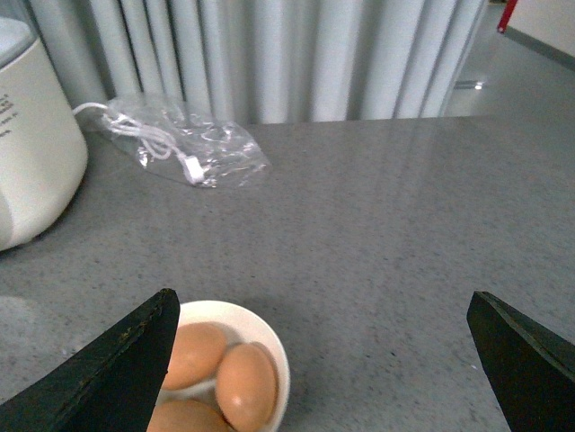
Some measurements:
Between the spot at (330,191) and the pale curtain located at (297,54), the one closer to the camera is the spot at (330,191).
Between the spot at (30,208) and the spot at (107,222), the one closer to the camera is the spot at (30,208).
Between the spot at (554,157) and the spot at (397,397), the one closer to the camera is the spot at (397,397).
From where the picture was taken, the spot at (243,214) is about 415 mm away.
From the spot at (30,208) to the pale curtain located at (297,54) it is 405 mm.
